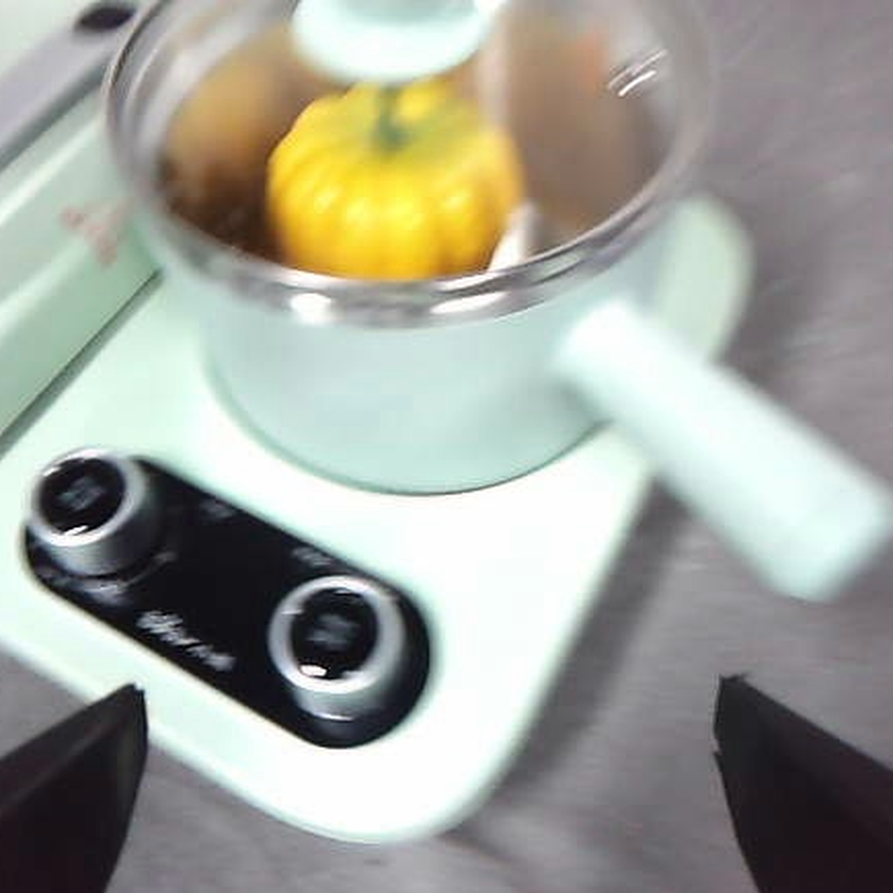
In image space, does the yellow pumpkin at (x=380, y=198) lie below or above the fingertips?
Above.
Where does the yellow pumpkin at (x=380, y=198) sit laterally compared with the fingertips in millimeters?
Left by 15mm.
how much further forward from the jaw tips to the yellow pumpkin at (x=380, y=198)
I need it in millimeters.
190mm.
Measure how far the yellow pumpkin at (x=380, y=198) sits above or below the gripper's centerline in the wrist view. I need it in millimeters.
Up by 53mm.
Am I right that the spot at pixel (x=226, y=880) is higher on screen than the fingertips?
No.
